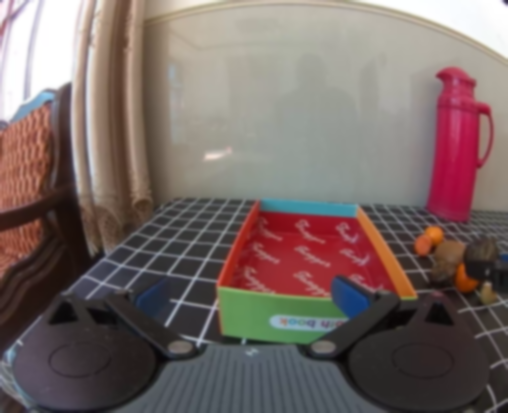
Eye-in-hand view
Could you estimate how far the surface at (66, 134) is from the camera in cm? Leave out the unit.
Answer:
53.9
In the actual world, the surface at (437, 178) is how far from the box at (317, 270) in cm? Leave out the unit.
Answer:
45.2
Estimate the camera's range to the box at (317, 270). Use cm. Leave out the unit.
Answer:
30.1
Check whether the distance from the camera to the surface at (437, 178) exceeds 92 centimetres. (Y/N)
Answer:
N
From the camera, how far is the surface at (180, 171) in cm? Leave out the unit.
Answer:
65.7
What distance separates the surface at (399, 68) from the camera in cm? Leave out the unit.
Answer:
48.0
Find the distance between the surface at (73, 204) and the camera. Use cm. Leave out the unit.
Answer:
56.3
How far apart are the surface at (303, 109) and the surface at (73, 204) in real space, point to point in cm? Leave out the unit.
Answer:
68.2
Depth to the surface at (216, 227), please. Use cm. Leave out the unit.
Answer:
44.3
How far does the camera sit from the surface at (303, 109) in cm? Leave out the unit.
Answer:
56.2
